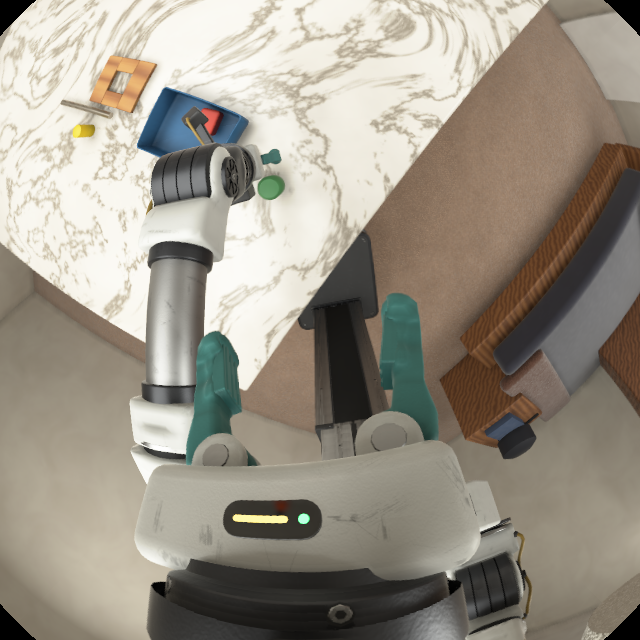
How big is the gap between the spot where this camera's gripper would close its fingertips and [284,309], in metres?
0.49

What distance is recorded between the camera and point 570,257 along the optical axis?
1.04 m

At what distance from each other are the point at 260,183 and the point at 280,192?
1.53 inches

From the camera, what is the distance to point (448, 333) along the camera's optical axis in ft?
5.45

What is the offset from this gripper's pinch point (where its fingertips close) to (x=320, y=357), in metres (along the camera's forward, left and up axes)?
(0.818, -0.009, -0.133)

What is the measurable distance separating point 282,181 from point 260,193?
52mm

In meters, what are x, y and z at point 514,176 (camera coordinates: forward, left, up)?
(1.037, -1.136, 0.838)

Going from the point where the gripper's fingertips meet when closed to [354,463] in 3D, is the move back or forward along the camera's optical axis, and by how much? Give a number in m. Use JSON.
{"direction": "back", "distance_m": 0.079}

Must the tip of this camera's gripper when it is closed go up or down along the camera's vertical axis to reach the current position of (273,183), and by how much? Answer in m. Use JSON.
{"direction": "up", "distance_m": 0.237}

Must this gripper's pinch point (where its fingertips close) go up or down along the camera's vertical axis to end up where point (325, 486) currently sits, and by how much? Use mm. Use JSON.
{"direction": "down", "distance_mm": 25}

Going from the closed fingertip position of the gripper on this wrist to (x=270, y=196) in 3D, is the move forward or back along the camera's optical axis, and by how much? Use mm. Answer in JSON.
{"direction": "forward", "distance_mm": 283}

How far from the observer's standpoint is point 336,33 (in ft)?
0.87

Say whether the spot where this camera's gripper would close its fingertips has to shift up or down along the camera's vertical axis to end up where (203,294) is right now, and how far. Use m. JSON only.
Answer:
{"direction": "up", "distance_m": 0.024}

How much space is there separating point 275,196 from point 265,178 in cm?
3.7

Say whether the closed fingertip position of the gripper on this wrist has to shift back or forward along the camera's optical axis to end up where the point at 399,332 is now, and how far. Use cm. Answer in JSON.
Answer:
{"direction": "back", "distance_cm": 2.9}

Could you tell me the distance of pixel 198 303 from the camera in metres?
0.17

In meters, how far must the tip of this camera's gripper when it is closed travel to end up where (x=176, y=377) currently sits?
0.10

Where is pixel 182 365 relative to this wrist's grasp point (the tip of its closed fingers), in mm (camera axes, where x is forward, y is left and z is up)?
(29, 84, -25)

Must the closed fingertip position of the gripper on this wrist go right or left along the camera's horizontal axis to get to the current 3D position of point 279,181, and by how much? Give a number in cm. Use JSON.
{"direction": "left", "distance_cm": 6.2}

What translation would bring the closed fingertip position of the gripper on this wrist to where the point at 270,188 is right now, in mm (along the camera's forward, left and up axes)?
(275, 78, 230)
